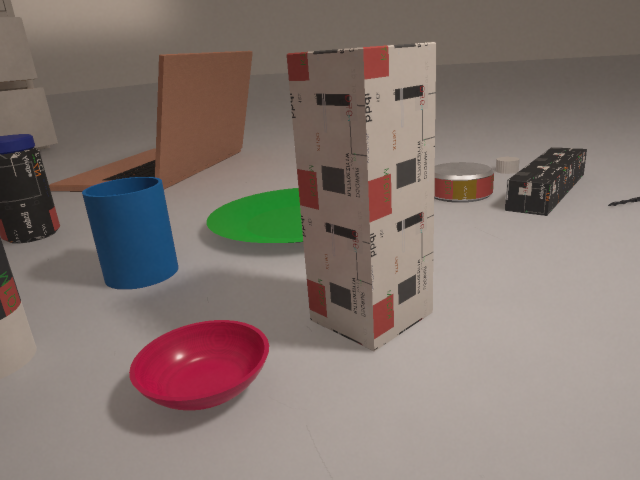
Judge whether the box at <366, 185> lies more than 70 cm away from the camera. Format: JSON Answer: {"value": false}
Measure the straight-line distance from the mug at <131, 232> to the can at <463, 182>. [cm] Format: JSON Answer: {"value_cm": 39.4}
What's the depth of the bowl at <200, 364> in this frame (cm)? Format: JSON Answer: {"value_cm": 32.3}
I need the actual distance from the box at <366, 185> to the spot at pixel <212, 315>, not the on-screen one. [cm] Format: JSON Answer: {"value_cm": 18.1}
